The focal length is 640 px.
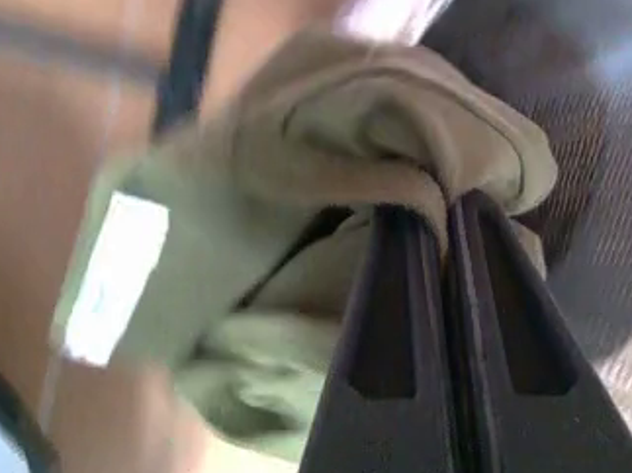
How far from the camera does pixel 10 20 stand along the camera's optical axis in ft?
1.992

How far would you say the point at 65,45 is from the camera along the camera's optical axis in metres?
0.621

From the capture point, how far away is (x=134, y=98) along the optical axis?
646mm

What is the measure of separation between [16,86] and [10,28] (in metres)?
0.053

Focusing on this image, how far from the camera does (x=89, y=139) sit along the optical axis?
635mm

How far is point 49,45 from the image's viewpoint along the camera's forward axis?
61.7 centimetres

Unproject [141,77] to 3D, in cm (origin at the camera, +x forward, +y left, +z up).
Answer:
(64.6, 16.9, 15.7)

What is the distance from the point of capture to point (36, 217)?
2.068ft

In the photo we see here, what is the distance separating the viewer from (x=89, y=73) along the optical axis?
2.063 ft

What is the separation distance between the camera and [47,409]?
0.656 meters

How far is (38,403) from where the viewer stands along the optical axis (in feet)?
2.148

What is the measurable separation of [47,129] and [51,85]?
42 mm

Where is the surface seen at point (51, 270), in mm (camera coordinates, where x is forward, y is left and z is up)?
(646, 252, -33)

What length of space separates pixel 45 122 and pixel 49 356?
0.746 ft

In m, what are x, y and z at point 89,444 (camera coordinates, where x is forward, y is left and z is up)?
(0.671, 0.225, -0.210)
